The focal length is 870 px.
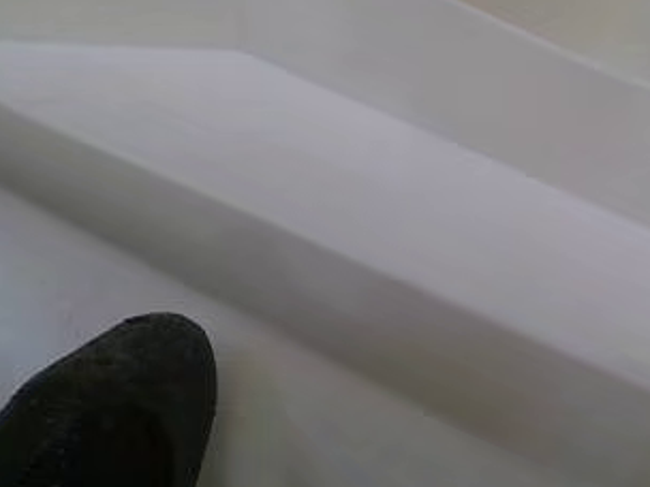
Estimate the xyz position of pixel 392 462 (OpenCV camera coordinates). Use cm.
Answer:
(0.8, 2.7, 10.7)

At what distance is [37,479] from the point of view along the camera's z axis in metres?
0.067

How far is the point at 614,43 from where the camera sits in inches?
8.55

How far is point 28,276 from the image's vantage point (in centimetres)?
11.6

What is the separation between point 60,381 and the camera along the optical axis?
0.080 metres

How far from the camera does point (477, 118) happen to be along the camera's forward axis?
196 mm

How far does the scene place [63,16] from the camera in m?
0.200

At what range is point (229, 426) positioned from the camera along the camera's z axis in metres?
0.108

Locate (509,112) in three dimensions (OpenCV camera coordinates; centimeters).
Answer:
(4.1, -2.9, 19.4)

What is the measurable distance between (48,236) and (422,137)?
99 mm

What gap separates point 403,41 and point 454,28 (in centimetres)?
1.2

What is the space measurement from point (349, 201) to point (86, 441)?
118 mm

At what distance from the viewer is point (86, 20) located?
0.660 ft

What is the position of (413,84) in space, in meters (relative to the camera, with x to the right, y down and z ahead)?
(0.020, -0.036, 0.198)

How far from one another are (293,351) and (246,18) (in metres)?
0.112

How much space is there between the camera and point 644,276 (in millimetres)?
183
